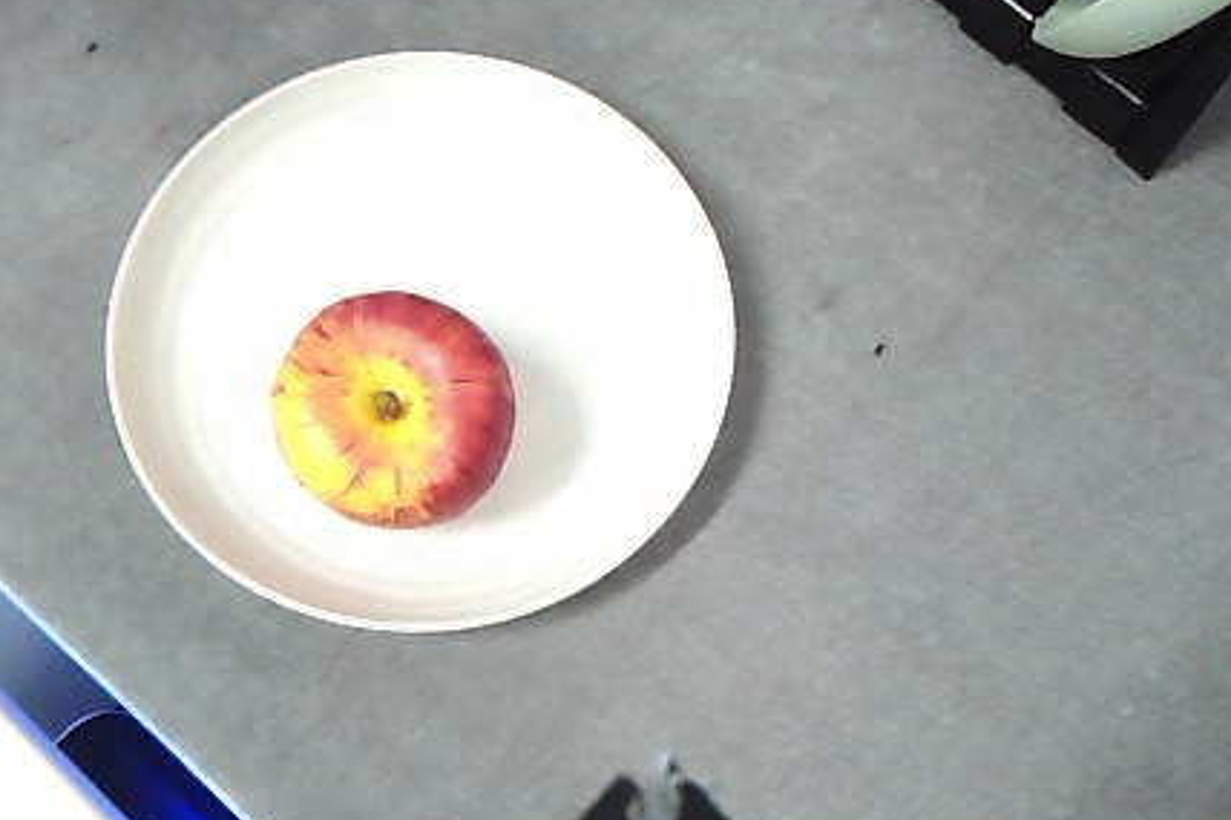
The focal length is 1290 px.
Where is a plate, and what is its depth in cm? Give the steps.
Position in the image: (588, 303)
Opposite edges: (107, 342), (734, 342)
Apparent span = 734 - 107 = 627 px
Actual span ≈ 20.0 cm
Distance from the camera = focal length * actual span / apparent span = 1290 * 20.0 / 627 = 41.1 cm
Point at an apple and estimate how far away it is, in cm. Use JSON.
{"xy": [392, 407], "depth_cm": 37.4}
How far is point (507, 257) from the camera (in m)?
0.45
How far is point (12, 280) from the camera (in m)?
0.44
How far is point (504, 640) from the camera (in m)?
0.42
